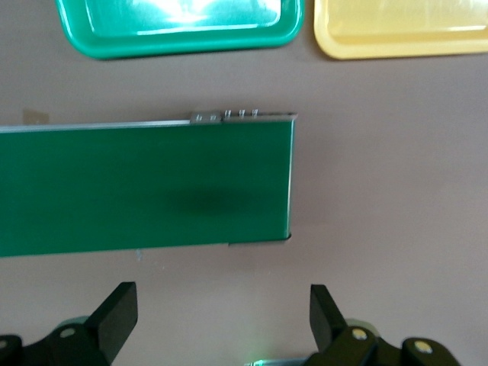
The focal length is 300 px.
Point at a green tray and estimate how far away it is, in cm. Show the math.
Position in the image: (104, 28)
Opposite edges: (63, 29), (299, 29)
Apparent span = 299 - 63 = 236 px
Real span ≈ 24.6 cm
Distance = focal length · real span / apparent span = 300 · 24.6 / 236 = 31.3 cm
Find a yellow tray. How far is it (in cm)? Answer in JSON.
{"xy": [353, 28], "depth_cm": 34.6}
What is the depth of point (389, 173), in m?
0.427
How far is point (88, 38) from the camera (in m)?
0.314
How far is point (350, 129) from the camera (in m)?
0.396
